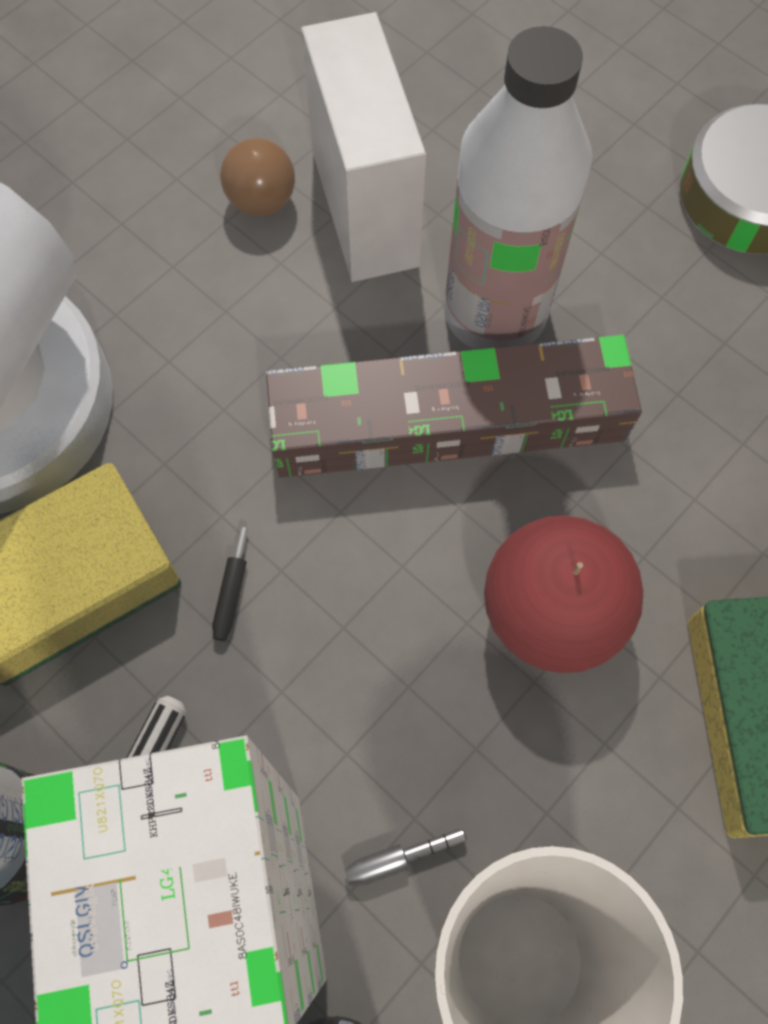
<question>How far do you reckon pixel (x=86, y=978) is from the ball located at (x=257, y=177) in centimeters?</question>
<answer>Approximately 42 centimeters</answer>
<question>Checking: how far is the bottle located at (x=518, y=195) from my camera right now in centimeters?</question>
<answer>Approximately 44 centimeters</answer>
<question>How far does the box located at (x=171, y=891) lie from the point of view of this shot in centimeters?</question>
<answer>Approximately 28 centimeters</answer>
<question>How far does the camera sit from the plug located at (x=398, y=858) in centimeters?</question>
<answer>Approximately 46 centimeters</answer>
